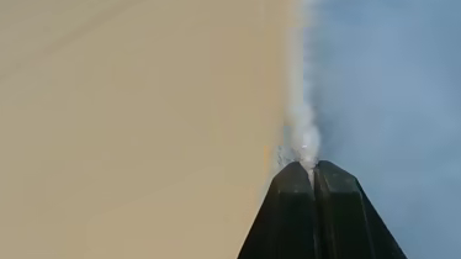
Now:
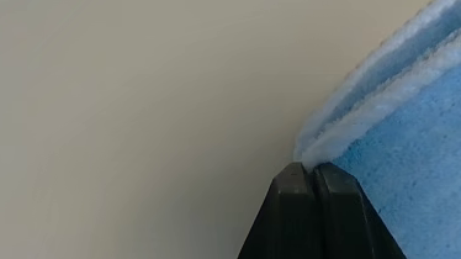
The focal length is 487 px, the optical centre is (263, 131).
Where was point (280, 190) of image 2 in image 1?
on the gripper
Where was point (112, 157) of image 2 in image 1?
out of view
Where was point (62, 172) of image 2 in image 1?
out of view
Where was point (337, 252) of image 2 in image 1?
on the gripper
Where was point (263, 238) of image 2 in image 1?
on the gripper
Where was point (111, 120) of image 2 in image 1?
out of view
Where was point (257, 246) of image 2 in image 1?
on the gripper
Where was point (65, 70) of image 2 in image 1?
out of view
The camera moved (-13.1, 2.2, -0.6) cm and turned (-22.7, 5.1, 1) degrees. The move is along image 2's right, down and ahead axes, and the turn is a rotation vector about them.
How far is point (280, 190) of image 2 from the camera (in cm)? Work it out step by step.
In image 1: it moves with the camera, so can't triangulate
Depth ≈ 9.8 cm
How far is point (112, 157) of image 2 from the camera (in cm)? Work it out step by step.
In image 1: out of view, so can't triangulate
Depth ≈ 21.8 cm
